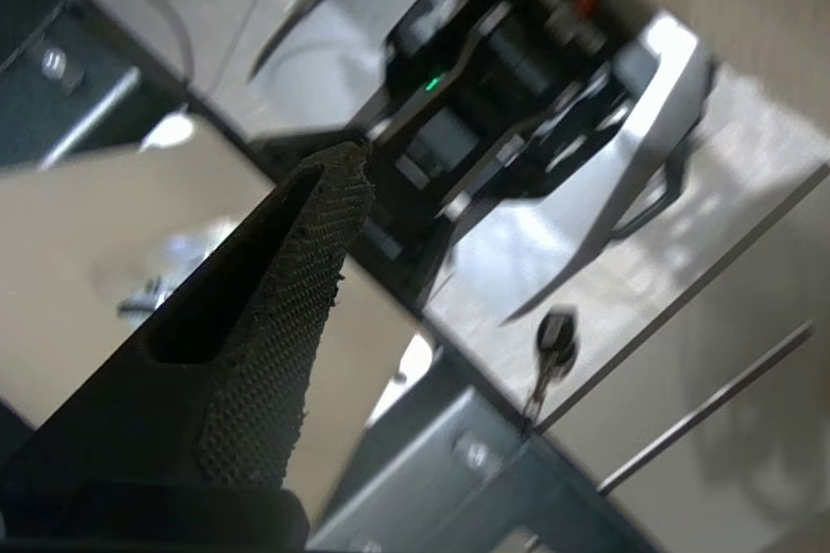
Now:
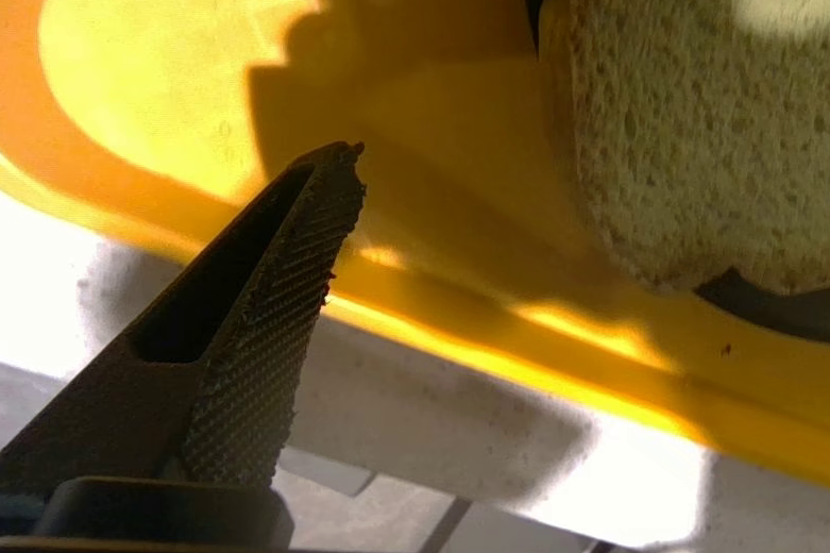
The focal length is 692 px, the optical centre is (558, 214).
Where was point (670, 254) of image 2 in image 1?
out of view
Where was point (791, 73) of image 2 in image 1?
out of view
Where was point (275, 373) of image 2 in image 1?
on the gripper
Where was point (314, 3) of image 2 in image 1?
out of view
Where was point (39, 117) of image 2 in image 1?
out of view
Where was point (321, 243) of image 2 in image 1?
on the gripper
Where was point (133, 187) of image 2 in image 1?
out of view
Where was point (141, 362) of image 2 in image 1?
on the gripper
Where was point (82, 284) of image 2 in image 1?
out of view
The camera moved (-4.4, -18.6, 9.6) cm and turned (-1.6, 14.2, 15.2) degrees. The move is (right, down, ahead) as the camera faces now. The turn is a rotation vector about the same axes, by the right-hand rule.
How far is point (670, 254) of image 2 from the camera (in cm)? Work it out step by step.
In image 1: out of view, so can't triangulate
Estimated depth ~ 13.7 cm
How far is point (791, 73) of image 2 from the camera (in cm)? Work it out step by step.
In image 1: out of view, so can't triangulate
Estimated depth ~ 13.0 cm
